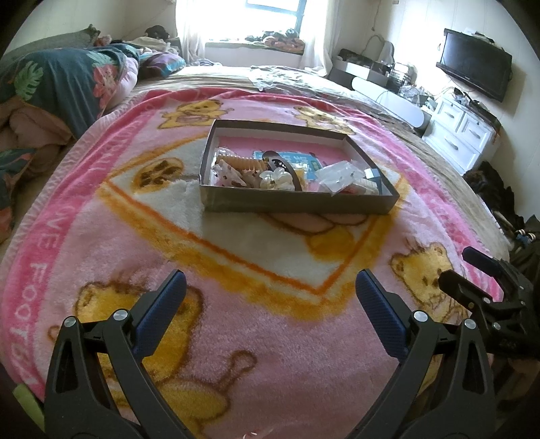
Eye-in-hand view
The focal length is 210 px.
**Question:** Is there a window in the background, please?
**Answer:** Yes, there is.

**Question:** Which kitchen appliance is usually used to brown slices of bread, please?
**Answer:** A toaster.

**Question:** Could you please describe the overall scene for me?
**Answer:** The photo shows a bright room with a window, where a large blanket with a bear pattern is spread out in the middle. A shallow open box holding assorted small items rests on the blanket, and black gripper parts show at the lower edge. Bedding is visible on the left, with furniture and a wall-mounted screen on the right.

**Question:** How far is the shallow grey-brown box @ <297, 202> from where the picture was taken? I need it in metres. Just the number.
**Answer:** 0.264

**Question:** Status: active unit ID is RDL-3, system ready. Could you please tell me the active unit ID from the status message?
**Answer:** RDL-3

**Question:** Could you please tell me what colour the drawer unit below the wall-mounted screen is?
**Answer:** The drawer unit is white.

